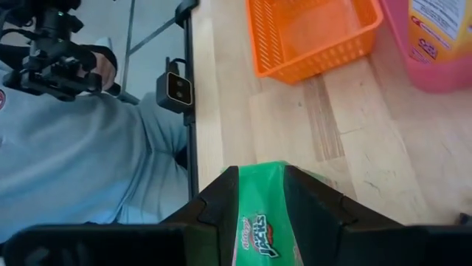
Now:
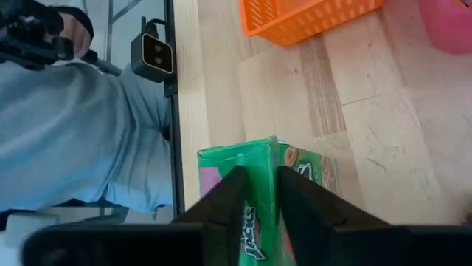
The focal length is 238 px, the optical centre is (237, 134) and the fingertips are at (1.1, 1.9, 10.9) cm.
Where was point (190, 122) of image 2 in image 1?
[206, 148]
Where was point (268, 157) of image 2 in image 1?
[279, 176]
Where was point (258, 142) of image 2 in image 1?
[268, 164]
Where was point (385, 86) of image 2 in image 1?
[376, 118]
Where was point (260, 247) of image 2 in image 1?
[274, 247]
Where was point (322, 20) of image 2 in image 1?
[321, 63]
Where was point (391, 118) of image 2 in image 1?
[383, 146]
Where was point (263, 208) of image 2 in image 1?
[274, 216]
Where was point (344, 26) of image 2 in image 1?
[340, 68]
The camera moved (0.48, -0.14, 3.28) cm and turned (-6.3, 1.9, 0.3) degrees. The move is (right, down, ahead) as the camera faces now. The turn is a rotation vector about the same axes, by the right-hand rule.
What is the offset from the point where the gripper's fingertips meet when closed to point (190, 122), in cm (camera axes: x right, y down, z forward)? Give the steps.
In image 1: (206, 148)
Lens distortion: small
Without the rotation = (206, 148) rotated by (6.3, -1.9, -0.3) degrees = (198, 122)
Disparity in x = 198 - 190 = 8 px, too small to triangulate
Depth ~ 28.7 cm
Right of the camera = (x - centre x) * depth / focal length = (190 - 237) * 28.7 / 238 = -5.7 cm
Down from the camera = (y - centre y) * depth / focal length = (122 - 134) * 28.7 / 238 = -1.4 cm
Offset = (right, down, depth) - fingertips = (-5.7, -1.4, 28.7) - (1.1, 1.9, 10.9) = (-6.8, -3.3, 17.8) cm
Between the fingers? no
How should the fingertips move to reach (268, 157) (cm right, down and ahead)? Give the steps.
In image 1: (279, 176)
Lens distortion: small
Without the rotation = (279, 176) rotated by (6.3, -1.9, -0.3) degrees = (271, 149)
Disparity in y = 149 - 157 = -8 px, too small to triangulate
Depth ~ 9.2 cm
Right of the camera = (x - centre x) * depth / focal length = (268 - 237) * 9.2 / 238 = 1.2 cm
Down from the camera = (y - centre y) * depth / focal length = (157 - 134) * 9.2 / 238 = 0.9 cm
Offset = (right, down, depth) - fingertips = (1.2, 0.9, 9.2) - (1.1, 1.9, 10.9) = (0.1, -1.0, -1.7) cm
Between the fingers? maybe
